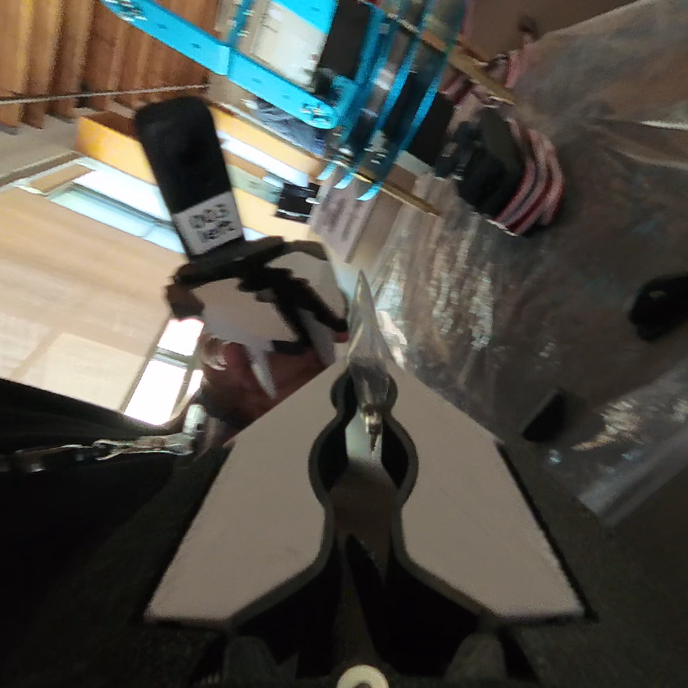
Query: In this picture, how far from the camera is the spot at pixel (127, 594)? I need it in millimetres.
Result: 63 mm
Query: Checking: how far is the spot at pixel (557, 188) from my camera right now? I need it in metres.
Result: 0.176 m
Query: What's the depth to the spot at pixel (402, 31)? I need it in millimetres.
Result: 240 mm
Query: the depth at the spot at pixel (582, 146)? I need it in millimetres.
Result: 185 mm
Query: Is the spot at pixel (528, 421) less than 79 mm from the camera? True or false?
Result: false
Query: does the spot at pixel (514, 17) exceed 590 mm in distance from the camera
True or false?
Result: false
